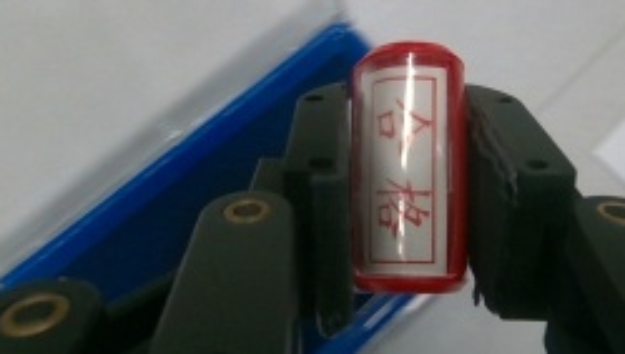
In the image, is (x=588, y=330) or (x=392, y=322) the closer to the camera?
(x=588, y=330)

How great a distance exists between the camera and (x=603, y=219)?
7.5cm

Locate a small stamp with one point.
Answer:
[407, 169]

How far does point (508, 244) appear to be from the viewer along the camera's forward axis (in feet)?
0.27

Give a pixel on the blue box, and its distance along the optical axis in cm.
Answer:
(199, 169), 17.0 cm

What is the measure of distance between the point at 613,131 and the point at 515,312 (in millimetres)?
126

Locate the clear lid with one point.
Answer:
[89,46]

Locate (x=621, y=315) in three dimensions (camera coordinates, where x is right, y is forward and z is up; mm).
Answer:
(36, 60, -16)

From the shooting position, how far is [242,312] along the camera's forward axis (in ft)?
0.20

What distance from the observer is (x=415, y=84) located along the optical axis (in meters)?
0.10

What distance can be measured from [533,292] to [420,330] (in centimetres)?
8.7

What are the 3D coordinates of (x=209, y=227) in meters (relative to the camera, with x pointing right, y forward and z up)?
(-0.014, 0.078, -0.007)

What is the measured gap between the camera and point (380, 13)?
0.652ft

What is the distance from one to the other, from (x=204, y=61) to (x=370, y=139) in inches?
4.26

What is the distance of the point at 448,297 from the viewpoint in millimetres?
171

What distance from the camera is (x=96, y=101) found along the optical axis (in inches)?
7.55

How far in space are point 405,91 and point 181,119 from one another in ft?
0.35

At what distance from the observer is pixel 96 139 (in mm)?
188

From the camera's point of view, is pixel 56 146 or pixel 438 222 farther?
pixel 56 146

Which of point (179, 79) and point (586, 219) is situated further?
point (179, 79)
